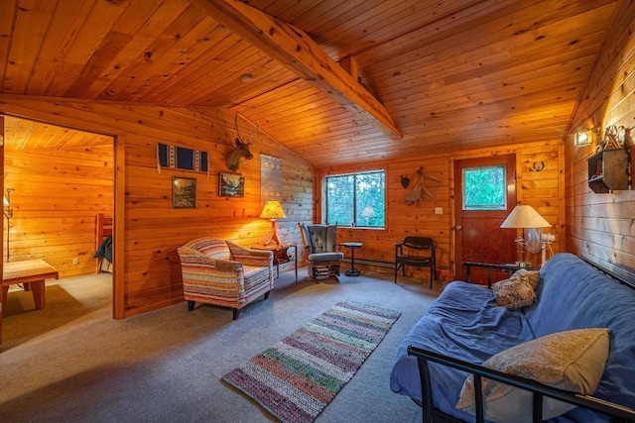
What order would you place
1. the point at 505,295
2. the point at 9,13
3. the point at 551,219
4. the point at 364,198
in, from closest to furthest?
the point at 9,13 → the point at 505,295 → the point at 551,219 → the point at 364,198

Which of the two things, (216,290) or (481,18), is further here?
(216,290)

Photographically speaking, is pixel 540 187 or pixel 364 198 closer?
pixel 540 187

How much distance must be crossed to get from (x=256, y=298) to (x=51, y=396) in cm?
188

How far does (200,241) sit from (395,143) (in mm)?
3261

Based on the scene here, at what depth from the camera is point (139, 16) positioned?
161cm

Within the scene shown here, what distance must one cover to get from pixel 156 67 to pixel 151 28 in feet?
2.13

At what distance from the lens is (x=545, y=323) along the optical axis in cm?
154

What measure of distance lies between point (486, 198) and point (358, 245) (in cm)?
212

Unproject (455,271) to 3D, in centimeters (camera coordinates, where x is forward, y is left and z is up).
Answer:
(429, -224, -98)

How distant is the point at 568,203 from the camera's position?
331 cm

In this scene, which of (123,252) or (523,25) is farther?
(123,252)

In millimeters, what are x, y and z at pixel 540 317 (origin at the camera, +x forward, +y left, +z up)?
(1647, -1381, -658)

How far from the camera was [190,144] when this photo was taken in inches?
138

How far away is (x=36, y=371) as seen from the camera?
6.38 feet

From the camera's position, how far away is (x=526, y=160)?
3.75m

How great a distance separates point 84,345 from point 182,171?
6.67 ft

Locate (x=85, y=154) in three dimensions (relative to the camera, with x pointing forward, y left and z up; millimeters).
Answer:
(4867, 4243, 1054)

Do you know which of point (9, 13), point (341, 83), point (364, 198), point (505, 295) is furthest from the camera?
point (364, 198)

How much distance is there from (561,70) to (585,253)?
5.76 feet

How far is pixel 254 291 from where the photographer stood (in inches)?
121

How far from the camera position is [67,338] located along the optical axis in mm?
2441

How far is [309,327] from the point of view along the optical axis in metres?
2.64
